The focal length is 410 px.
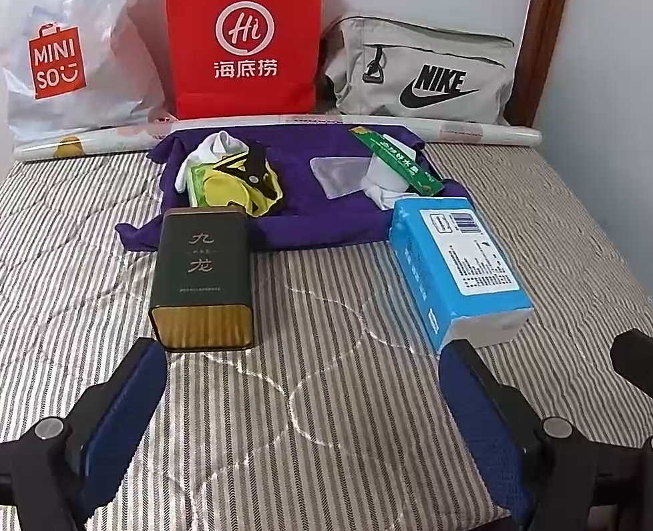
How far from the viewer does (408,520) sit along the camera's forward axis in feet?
0.826

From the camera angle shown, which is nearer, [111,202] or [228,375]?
[228,375]

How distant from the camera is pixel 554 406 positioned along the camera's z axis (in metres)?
0.326

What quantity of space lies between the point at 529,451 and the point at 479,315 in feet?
0.858

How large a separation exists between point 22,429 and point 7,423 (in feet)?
0.057

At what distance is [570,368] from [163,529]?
1.272ft

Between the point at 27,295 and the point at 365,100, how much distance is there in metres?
0.545

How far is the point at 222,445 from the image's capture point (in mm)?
279

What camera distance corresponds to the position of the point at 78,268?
0.376 metres

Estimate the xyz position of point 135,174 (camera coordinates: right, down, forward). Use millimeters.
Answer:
(-257, -120, 500)

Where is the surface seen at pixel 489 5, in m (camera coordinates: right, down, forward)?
(0.340, -0.518, 0.661)

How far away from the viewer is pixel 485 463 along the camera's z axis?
3.30 inches

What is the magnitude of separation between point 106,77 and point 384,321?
18.56 inches

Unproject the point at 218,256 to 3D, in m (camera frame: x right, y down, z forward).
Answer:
(-0.088, -0.006, 0.325)

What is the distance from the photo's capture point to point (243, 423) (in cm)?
29.3

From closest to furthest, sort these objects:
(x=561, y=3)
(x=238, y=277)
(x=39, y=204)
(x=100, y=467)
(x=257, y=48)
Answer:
(x=100, y=467) < (x=238, y=277) < (x=39, y=204) < (x=257, y=48) < (x=561, y=3)

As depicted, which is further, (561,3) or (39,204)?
(561,3)

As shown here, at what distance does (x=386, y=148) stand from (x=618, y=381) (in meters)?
0.378

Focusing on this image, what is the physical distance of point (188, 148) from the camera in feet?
1.660

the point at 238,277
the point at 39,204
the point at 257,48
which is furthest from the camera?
the point at 257,48

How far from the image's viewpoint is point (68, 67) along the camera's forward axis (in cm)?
42.5

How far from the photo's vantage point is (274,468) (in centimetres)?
27.1

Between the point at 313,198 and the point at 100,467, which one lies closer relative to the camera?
the point at 100,467
